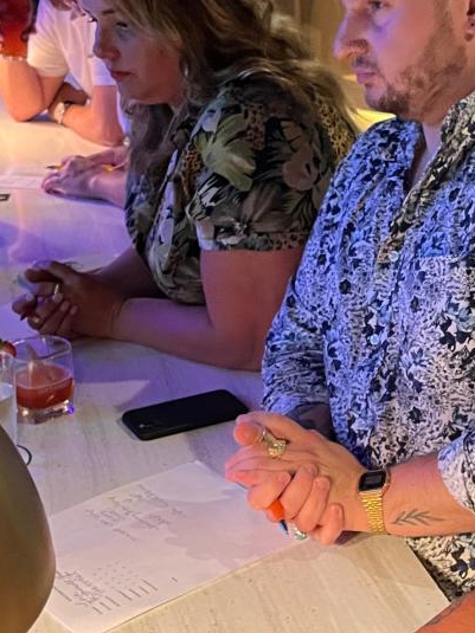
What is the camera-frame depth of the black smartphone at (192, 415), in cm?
185.4
